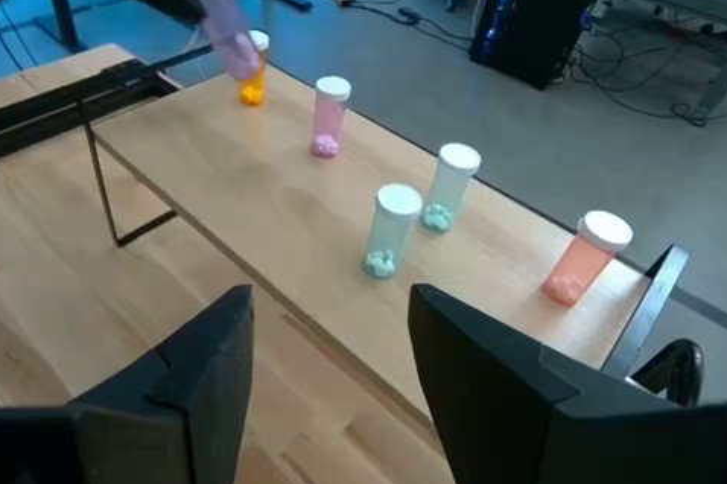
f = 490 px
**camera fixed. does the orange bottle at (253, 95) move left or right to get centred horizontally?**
Right

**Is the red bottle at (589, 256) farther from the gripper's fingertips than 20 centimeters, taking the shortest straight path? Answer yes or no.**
Yes

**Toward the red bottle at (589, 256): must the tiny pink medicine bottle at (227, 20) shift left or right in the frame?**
Right

